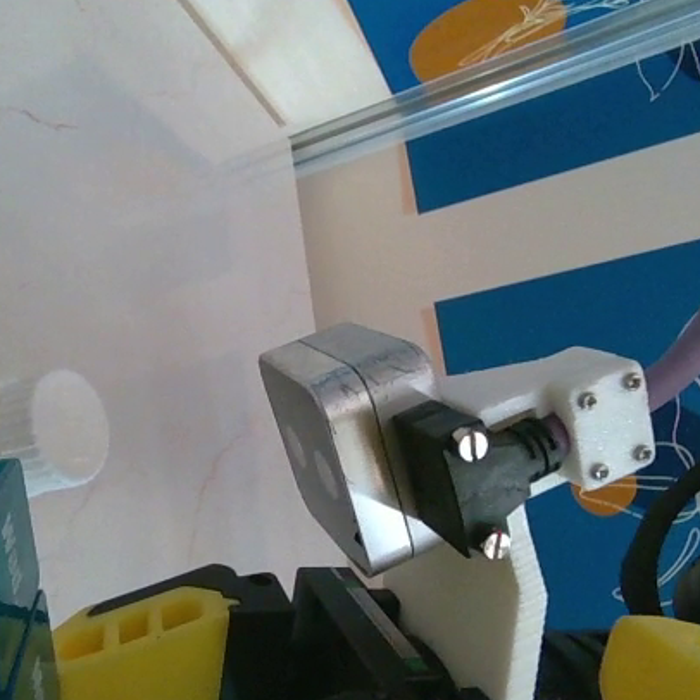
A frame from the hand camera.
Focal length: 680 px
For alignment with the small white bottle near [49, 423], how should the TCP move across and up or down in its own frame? 6.9 centimeters left, 3.2 centimeters down
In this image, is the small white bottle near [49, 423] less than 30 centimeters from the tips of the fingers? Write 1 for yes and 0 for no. 1
